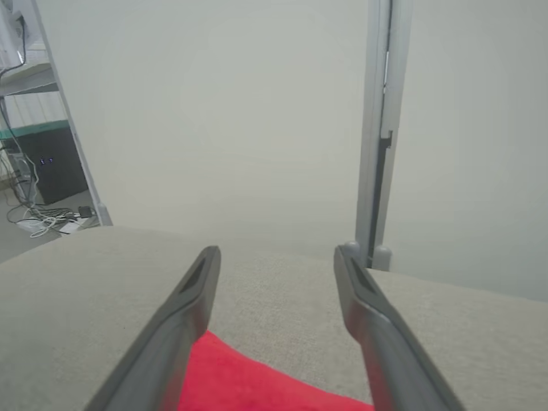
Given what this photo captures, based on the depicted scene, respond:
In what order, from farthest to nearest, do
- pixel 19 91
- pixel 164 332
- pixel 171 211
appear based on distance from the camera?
pixel 19 91
pixel 171 211
pixel 164 332

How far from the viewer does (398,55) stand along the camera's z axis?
0.533 m

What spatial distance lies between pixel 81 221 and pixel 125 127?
92.0 cm

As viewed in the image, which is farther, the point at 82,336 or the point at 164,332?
the point at 82,336

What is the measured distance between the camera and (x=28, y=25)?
130.5 cm

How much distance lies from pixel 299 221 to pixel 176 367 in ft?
2.219

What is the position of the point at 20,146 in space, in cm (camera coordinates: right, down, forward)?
(-159.3, -37.3, 173.7)

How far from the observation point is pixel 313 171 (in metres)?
0.676

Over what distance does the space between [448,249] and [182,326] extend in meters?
0.659

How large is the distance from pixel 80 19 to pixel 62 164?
4.896ft

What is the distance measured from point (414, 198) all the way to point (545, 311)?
13.03 inches

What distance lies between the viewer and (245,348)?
0.813 feet

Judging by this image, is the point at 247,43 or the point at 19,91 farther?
the point at 19,91

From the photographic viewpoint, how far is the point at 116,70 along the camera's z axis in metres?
0.837

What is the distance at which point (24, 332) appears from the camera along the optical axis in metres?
0.288

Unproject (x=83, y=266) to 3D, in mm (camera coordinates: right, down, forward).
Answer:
(-298, 95, 427)

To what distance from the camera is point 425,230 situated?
0.604m

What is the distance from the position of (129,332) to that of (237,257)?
179mm

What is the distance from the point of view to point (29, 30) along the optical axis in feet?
4.290

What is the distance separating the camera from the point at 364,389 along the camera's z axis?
20.6 cm

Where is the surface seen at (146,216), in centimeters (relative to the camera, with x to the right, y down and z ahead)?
(-45.7, 4.0, 100.5)

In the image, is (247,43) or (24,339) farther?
(247,43)

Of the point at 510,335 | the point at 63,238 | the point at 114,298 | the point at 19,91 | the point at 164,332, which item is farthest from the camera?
the point at 19,91
